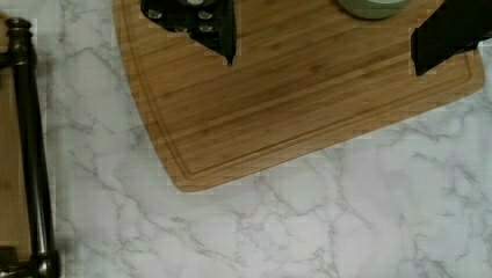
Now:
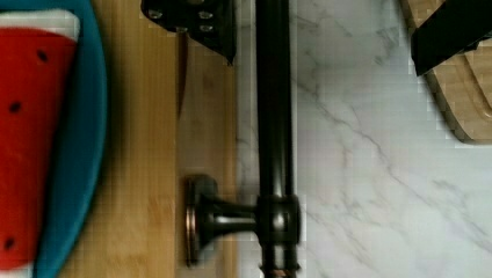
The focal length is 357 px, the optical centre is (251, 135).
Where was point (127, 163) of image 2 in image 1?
out of view
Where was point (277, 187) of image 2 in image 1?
[42, 245]
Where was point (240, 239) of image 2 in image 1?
out of view
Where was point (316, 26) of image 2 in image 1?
[91, 128]
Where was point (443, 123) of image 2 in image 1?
[173, 182]
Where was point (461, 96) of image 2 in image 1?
[173, 167]
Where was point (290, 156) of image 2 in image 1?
[49, 229]
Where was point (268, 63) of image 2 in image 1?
[29, 175]
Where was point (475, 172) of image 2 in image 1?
[193, 209]
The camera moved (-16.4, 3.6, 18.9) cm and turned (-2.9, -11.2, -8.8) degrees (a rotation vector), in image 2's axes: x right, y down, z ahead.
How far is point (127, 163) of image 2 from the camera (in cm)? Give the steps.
Match in image 1: out of view, so can't triangulate
Estimated depth: about 18.4 cm
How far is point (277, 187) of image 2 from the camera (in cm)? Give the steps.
Match in image 1: (42, 245)
Lens distortion: small
Without the rotation = (42, 245) rotated by (2.9, 11.2, 8.8) degrees = (117, 192)
Disparity in x = 117 - 277 = -160 px
Pixels from centre = 117 - 251 = -134 px
Depth = (focal length * move right - pixels from centre * move ahead) / disparity = (357 * (-16.4) - (-134) * 18.9) / (-160) = (-5854.8 - (-2532.6)) / (-160) = -3322.2 / (-160) = 20.8 cm
